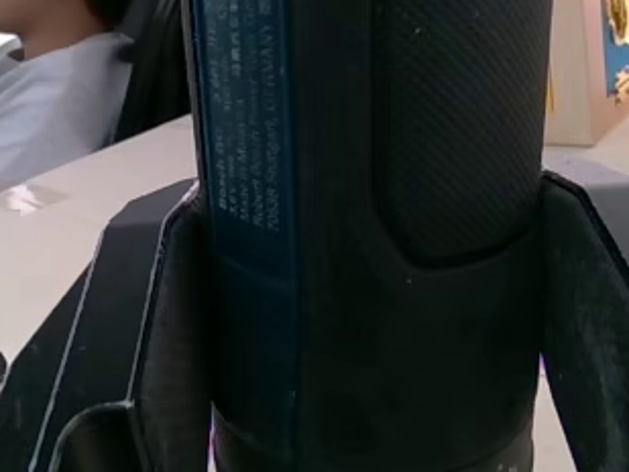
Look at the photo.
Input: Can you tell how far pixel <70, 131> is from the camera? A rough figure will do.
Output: 92 cm
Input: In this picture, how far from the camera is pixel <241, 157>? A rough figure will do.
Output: 7 cm
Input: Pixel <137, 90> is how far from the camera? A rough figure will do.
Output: 94 cm
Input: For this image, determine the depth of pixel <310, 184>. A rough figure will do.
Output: 7 cm
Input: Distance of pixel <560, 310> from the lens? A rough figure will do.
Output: 8 cm
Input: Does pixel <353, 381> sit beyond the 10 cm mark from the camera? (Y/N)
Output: N
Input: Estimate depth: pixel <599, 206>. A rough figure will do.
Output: 8 cm
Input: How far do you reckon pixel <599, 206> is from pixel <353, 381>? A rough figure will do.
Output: 3 cm
